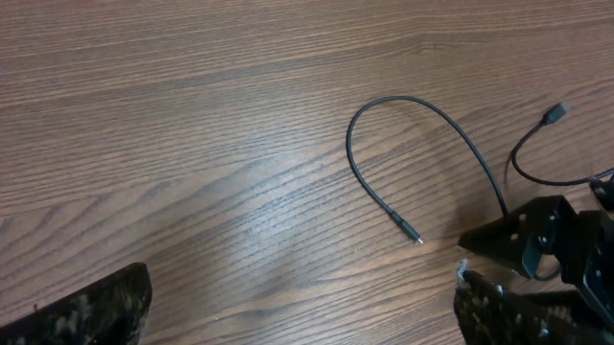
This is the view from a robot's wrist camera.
Q1. Is the gripper going to be short of the small plug at pixel 404,225 even after moving 0.075 m in the direction it points? (yes/no)
A1. yes

Q2. Need the left-right offset of the small plug at pixel 404,225 wrt the fingertips. I need it in m. Leave out the unit. Positive means right.
A2. 0.096

